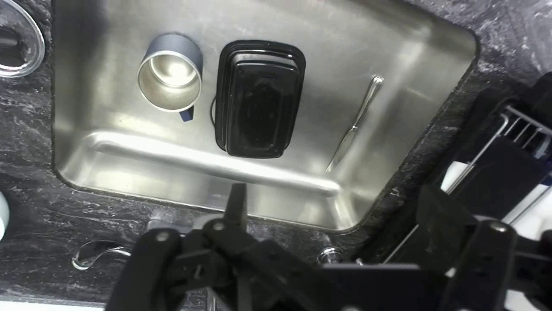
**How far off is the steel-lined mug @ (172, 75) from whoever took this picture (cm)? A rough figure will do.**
Roughly 53 centimetres.

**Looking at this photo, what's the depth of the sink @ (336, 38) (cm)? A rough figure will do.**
Roughly 53 centimetres.

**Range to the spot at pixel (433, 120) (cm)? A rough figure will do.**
Roughly 51 centimetres.

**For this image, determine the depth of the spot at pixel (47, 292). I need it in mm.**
Roughly 610 millimetres.

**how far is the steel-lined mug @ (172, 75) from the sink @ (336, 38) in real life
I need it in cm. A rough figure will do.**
Roughly 28 centimetres.

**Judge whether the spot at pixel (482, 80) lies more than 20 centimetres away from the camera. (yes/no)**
Yes.

